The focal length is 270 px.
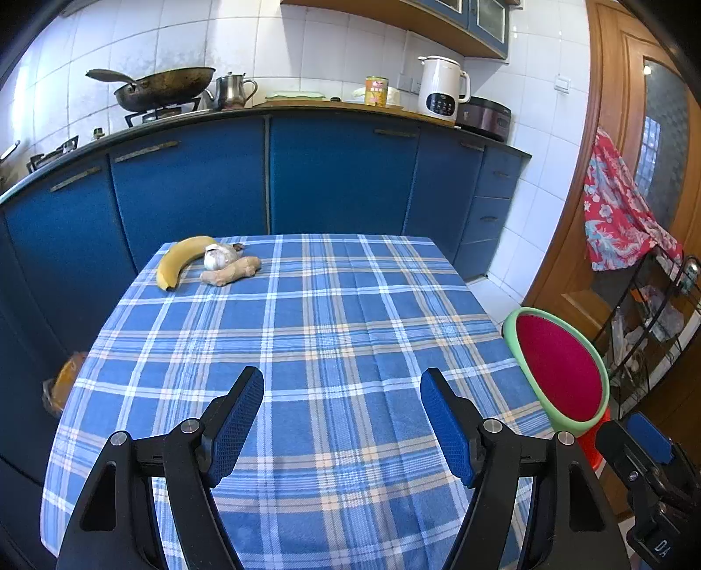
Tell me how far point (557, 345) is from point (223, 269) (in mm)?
610

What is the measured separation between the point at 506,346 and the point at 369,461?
0.233 meters

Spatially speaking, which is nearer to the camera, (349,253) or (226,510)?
(226,510)

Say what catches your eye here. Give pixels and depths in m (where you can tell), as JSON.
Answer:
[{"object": "wok", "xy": [161, 89]}, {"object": "blue plaid tablecloth", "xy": [306, 342], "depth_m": 0.295}, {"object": "ginger root", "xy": [230, 272], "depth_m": 0.359}, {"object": "banana", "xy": [179, 260], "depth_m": 0.371}, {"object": "metal teapot", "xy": [231, 89], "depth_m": 0.670}, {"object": "white kettle", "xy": [440, 88], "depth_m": 0.745}]

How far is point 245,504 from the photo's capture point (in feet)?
0.503

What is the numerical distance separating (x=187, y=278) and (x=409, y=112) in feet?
2.361

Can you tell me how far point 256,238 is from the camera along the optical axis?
0.471 meters

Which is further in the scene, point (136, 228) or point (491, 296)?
point (491, 296)

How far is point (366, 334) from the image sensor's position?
1.019 feet

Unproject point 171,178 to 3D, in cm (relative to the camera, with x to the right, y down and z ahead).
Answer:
(-38.7, -27.0, 47.0)

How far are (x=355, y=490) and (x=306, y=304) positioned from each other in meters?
0.230

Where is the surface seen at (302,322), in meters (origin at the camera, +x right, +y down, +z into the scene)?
(-0.050, 0.027, 0.319)

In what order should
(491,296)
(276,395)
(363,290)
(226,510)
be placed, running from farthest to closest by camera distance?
(491,296), (363,290), (276,395), (226,510)

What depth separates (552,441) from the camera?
61 mm

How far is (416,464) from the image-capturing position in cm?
19.3

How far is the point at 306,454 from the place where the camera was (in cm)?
19.6

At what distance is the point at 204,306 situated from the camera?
32.4 cm

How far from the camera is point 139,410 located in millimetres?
195
